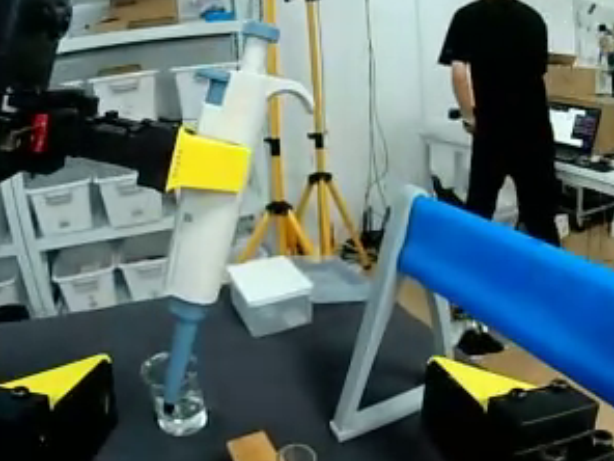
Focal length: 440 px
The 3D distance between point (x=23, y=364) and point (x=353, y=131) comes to 2.37 m.
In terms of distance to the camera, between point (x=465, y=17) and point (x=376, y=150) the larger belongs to point (x=376, y=150).
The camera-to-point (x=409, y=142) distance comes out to 2.88 m.
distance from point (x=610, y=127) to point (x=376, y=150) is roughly 1.83 m
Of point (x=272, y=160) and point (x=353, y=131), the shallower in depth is point (x=272, y=160).
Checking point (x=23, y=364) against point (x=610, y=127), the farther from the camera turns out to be point (x=610, y=127).
